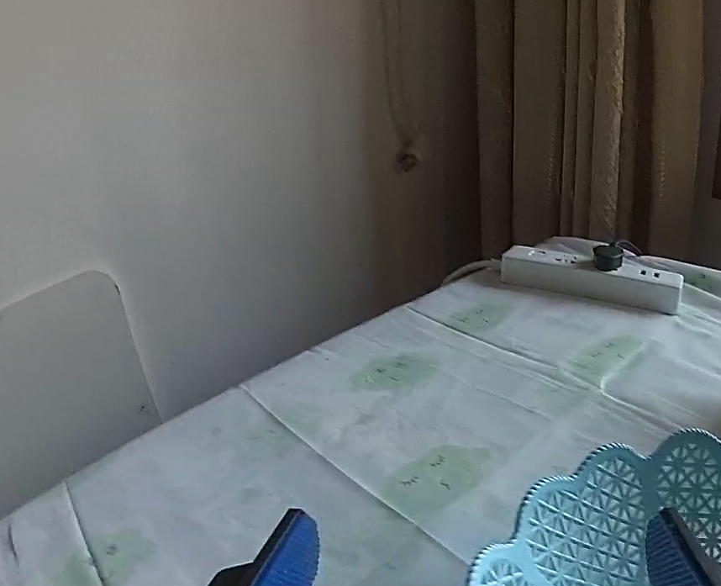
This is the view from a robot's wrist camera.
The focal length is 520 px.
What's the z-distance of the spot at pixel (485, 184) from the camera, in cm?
84.1
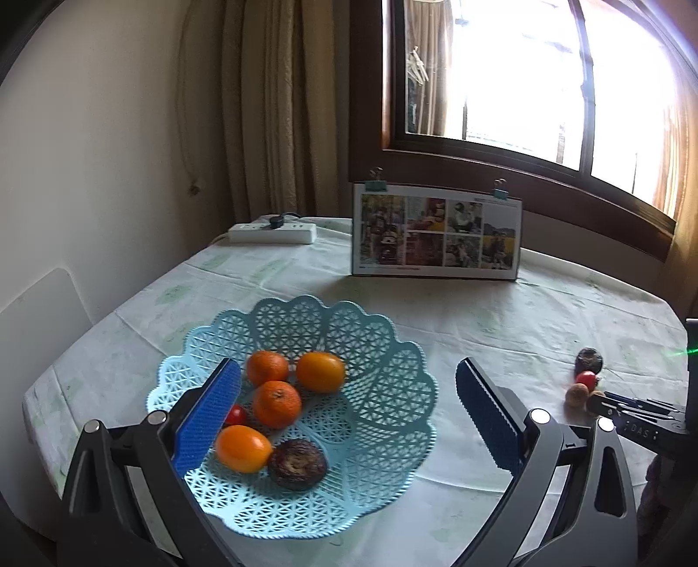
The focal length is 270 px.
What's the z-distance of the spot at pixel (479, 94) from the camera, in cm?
72.8
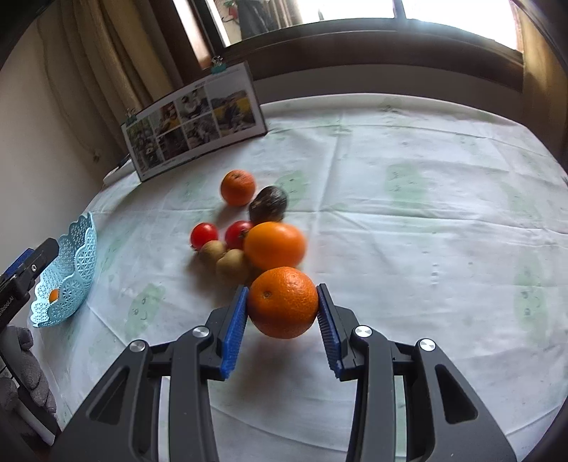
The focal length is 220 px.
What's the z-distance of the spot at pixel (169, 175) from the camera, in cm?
36.2
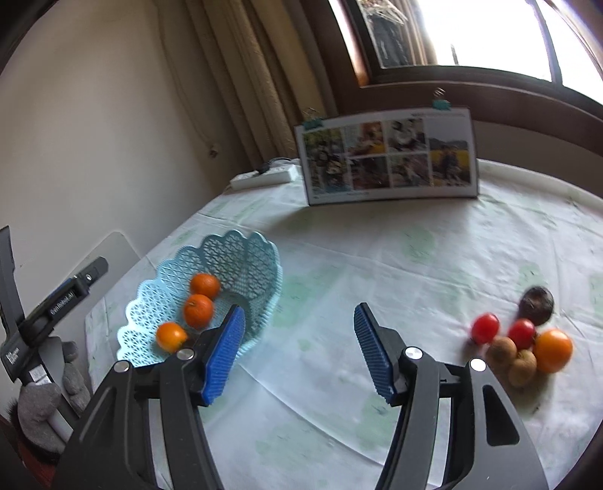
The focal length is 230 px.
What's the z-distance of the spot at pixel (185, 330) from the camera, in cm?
25.1
